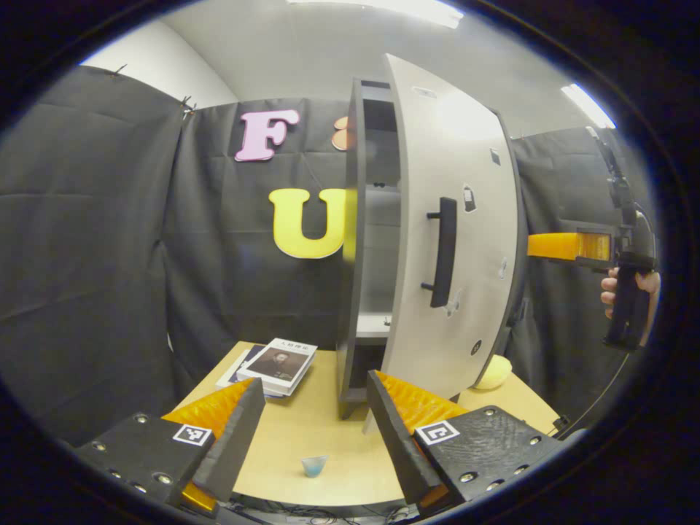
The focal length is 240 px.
Give me the depth of the wooden table at pixel (293, 430). Give it in m.
0.459
I'm checking: the spot at pixel (284, 219) further than 2 meters from the camera?
No.
Need depth of the grey cabinet at pixel (357, 240) from the camera. Give it in m.
0.436
